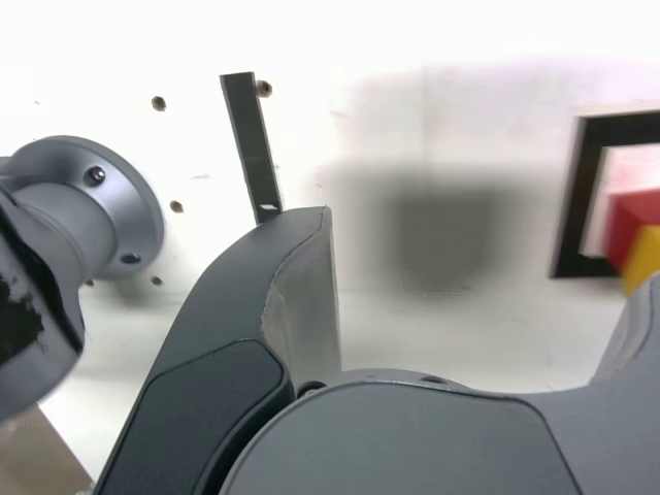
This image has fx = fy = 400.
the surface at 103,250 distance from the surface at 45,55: 11.5 centimeters
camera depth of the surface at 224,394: 6.6 centimeters
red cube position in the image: 630,222
